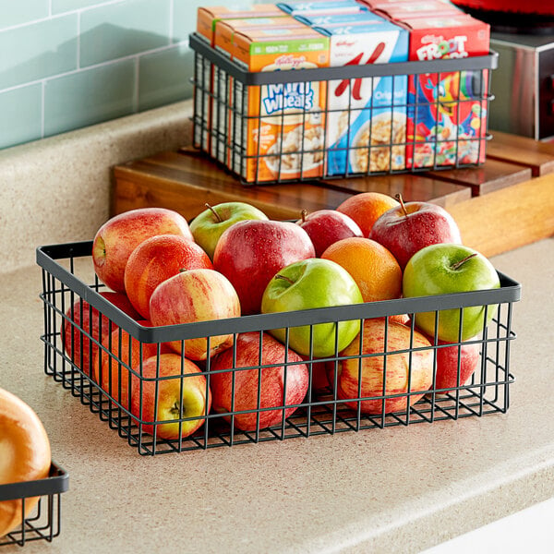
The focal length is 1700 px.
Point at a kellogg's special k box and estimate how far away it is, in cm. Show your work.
Pixel: (366, 101)
Opposite edges: (364, 171), (367, 25)
Size in pixels = √((367 - 364)² + (171 - 25)²) = 146 px
Actual size ≈ 12.0 cm
Distance from the camera = focal length · actual size / size in pixels = 1700 · 12.0 / 146 = 139.7 cm
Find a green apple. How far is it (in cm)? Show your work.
Pixel: (311, 295)
Opposite edges: (294, 262), (334, 354)
Size in pixels = √((334 - 294)² + (354 - 262)²) = 100 px
Actual size ≈ 6.0 cm
Distance from the camera = focal length · actual size / size in pixels = 1700 · 6.0 / 100 = 102.0 cm
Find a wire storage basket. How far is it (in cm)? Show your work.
Pixel: (266, 367)
Opposite edges: (44, 359), (513, 378)
Size in pixels = √((513 - 44)² + (378 - 359)²) = 469 px
Actual size ≈ 28.6 cm
Distance from the camera = focal length · actual size / size in pixels = 1700 · 28.6 / 469 = 103.7 cm
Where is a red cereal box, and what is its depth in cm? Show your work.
Pixel: (446, 92)
Opposite edges: (444, 164), (448, 17)
Size in pixels = √((448 - 444)² + (164 - 17)²) = 147 px
Actual size ≈ 12.4 cm
Distance from the camera = focal length · actual size / size in pixels = 1700 · 12.4 / 147 = 143.4 cm
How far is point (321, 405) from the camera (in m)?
1.086
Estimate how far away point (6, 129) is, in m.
1.388
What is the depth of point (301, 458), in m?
1.023
